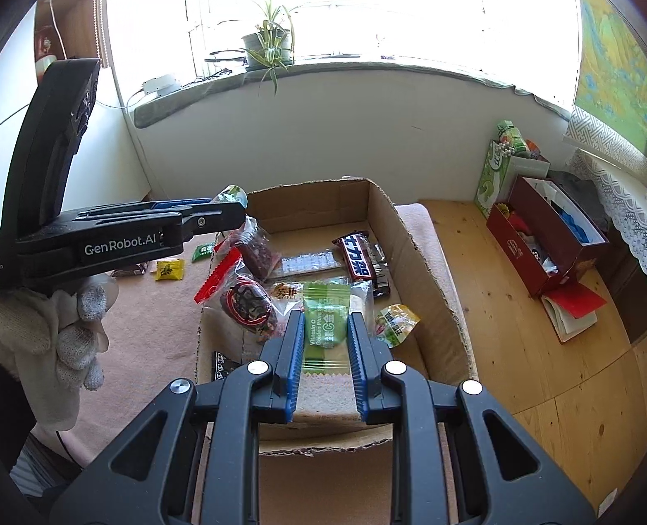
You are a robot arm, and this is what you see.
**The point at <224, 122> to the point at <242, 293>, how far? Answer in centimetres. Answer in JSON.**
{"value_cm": 64.6}

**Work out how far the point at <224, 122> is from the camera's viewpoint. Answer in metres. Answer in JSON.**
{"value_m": 0.605}

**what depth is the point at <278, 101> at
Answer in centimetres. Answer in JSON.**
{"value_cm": 57.2}

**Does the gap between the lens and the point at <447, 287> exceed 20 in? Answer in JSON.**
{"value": false}

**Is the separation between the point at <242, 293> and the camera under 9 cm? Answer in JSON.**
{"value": false}

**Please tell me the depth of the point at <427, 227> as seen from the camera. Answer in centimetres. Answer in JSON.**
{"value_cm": 30.2}

